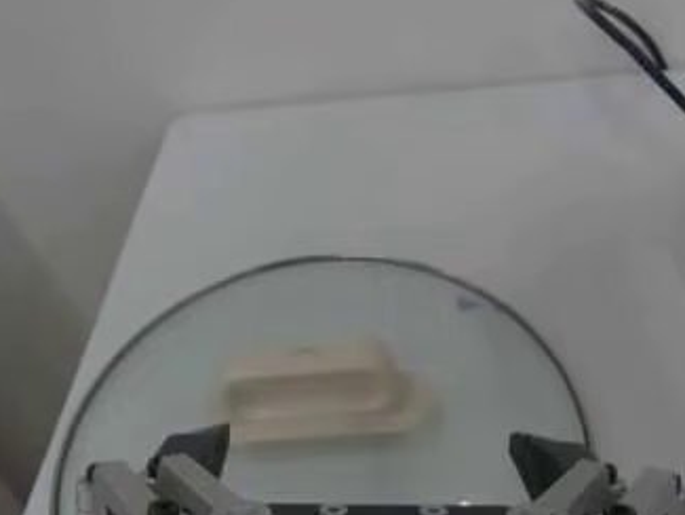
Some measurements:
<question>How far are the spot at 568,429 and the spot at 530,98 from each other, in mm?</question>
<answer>About 335 mm</answer>
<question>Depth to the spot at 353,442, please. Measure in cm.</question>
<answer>About 35 cm</answer>
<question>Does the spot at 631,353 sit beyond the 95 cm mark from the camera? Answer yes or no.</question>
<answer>No</answer>
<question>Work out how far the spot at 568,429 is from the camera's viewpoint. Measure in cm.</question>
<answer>About 35 cm</answer>
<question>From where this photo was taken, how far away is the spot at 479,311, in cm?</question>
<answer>About 41 cm</answer>
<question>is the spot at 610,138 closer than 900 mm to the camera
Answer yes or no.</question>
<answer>Yes</answer>
